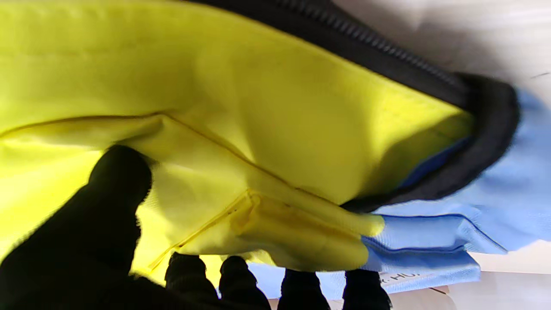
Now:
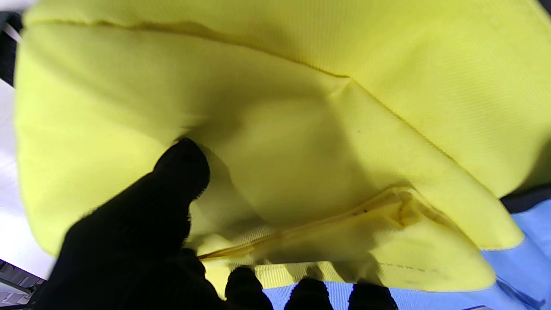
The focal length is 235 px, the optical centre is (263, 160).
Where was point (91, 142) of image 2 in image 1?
out of view
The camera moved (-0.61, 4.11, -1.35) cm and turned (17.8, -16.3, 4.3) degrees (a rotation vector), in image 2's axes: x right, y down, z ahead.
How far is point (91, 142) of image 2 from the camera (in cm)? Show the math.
In image 1: out of view, so can't triangulate
Estimated depth: about 11.6 cm
